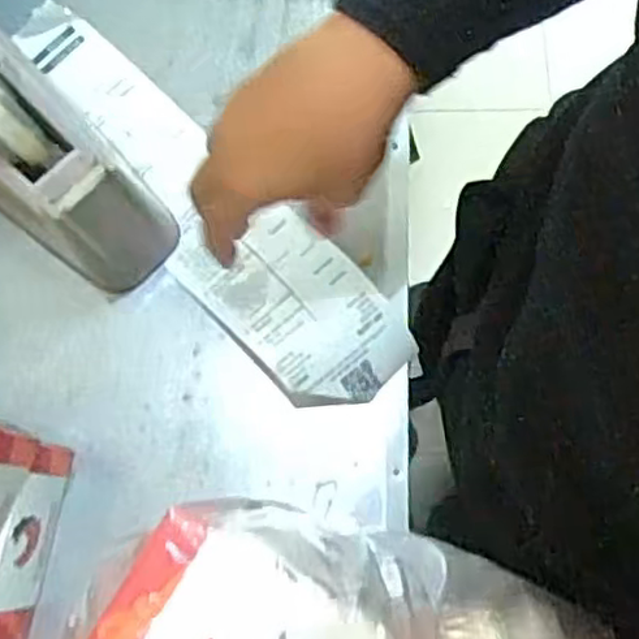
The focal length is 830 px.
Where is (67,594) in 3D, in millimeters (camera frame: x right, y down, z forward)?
(-132, 143, 482)

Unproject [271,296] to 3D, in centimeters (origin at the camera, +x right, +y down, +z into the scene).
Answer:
(-2.7, -1.6, 48.9)

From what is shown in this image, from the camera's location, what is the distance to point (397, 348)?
0.489 meters

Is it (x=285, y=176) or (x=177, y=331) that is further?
(x=177, y=331)

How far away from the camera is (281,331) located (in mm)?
478

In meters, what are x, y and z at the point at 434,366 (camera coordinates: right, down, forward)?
(0.067, 0.025, 0.479)

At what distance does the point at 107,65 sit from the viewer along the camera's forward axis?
1.813 ft

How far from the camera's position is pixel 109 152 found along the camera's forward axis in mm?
536

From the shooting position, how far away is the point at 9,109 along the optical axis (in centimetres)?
45.5

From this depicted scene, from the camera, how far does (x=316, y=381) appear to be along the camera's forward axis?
1.558 ft

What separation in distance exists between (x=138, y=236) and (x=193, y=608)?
0.953 feet

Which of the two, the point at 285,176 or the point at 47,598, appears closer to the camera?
the point at 285,176

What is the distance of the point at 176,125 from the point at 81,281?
116mm

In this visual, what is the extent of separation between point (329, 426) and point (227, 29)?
275mm

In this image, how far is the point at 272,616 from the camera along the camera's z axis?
0.272 m

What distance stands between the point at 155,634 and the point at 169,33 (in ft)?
1.329

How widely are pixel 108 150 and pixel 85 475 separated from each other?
0.199m

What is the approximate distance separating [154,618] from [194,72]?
1.234 ft

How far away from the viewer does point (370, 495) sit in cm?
48.4

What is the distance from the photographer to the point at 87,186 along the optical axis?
0.434 m
